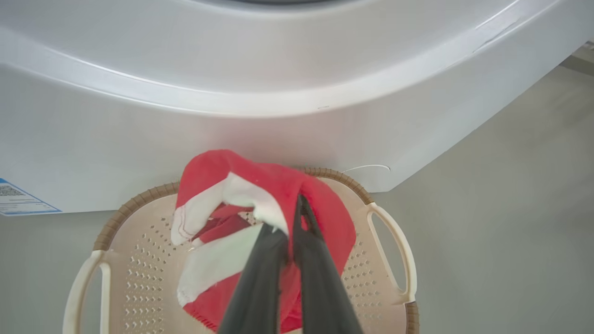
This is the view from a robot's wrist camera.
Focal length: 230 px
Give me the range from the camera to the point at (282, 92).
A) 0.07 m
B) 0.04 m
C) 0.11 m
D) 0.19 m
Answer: D) 0.19 m
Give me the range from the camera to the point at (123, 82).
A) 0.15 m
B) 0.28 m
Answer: A) 0.15 m
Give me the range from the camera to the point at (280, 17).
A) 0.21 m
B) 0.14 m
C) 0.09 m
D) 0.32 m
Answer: B) 0.14 m
